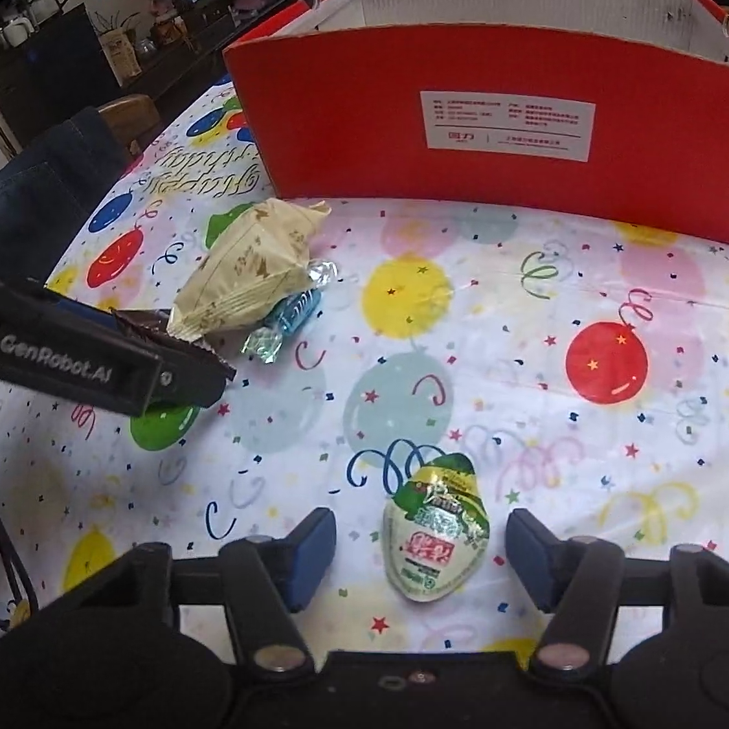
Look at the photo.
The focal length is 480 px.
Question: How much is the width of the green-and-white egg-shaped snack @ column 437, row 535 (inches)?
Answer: 1.5 inches

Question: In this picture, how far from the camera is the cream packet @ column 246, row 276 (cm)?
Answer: 17.9 centimeters

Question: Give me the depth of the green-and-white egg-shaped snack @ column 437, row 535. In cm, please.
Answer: 15.2 centimeters

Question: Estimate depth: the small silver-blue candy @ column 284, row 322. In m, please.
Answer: 0.203 meters

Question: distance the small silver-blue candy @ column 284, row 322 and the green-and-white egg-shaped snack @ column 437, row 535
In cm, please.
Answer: 11.4 centimeters

